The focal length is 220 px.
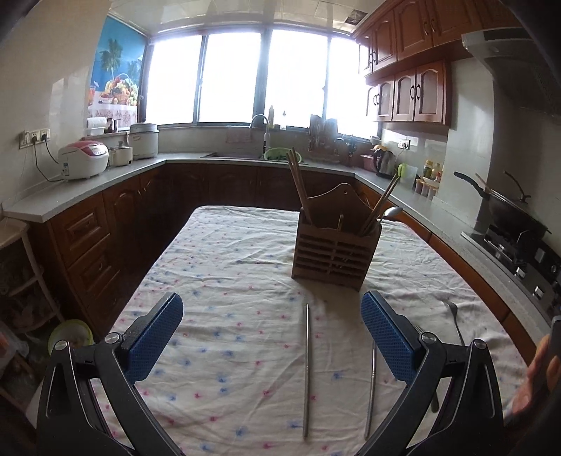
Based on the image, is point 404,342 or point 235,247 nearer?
point 404,342

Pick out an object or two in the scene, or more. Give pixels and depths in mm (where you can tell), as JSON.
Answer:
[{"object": "fork", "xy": [456, 323]}, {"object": "cloth-covered worktop", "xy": [224, 281], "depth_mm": 386}, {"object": "spoon", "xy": [391, 212]}]

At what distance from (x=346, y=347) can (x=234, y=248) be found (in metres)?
0.33

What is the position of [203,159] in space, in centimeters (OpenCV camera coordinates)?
(-47.3, -50.3, 144.1)

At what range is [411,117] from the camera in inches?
41.79

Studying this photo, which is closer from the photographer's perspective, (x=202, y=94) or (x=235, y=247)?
(x=235, y=247)

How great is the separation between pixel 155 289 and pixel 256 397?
0.25 metres

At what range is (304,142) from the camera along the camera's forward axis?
6.114 feet

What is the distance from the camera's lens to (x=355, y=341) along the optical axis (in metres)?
0.28

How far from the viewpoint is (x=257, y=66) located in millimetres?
1746

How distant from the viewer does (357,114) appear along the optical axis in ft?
6.28

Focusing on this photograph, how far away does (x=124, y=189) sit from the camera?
39.53 inches

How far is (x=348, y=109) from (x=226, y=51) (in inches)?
56.92

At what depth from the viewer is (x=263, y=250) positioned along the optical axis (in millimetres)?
494

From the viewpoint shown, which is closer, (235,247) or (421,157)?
(235,247)

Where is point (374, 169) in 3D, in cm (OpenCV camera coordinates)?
(89.9, -52.5, 166.1)

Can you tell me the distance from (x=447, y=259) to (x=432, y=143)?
3.751 feet

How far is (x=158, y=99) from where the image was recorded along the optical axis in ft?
6.10
